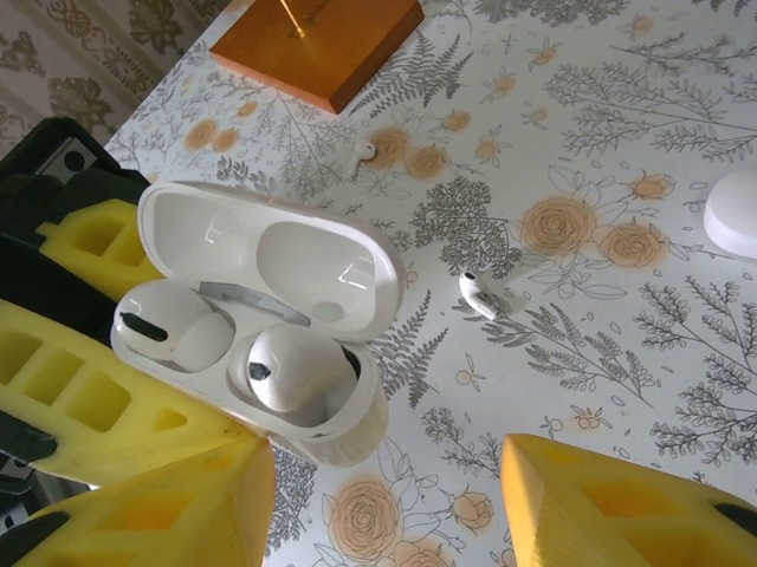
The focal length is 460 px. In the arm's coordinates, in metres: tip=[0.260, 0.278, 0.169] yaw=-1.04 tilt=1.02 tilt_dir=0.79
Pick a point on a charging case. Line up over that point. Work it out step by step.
Charging case: at (329, 266)
Where the gripper would land: (387, 458)
Offset right in the image ~ 0.001 m
Offset up in the image ~ 0.028 m
Image right, in the arm's axes = (cos(yaw), sin(yaw)) = (cos(-1.04), sin(-1.04)) = (0.506, -0.862)
Image up, in the arm's axes = (-sin(yaw), cos(yaw)) = (0.862, 0.506)
Move = offset right * image right + offset up * image up = 0.001 * (0.506, -0.862) + 0.028 * (0.862, 0.506) = (0.025, 0.013) m
Goal = tip + move = (0.260, 0.278) + (0.025, 0.013) = (0.285, 0.291) m
Length of the move = sqrt(0.025**2 + 0.013**2) = 0.028 m
Lined up already (within 0.02 m)? 0.028 >= 0.02, so no
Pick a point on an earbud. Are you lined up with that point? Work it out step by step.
Earbud: at (163, 321)
Where the gripper would land: (387, 458)
Offset right in the image ~ -0.030 m
Offset up in the image ~ 0.021 m
Image right, in the arm's axes = (cos(yaw), sin(yaw)) = (cos(-1.04), sin(-1.04)) = (0.506, -0.862)
Image up, in the arm's axes = (-sin(yaw), cos(yaw)) = (0.862, 0.506)
Move = offset right * image right + offset up * image up = -0.030 * (0.506, -0.862) + 0.021 * (0.862, 0.506) = (0.003, 0.036) m
Goal = tip + move = (0.260, 0.278) + (0.003, 0.036) = (0.263, 0.314) m
Length of the move = sqrt(0.003**2 + 0.036**2) = 0.036 m
Lined up (within 0.02 m)? 0.036 >= 0.02, so no
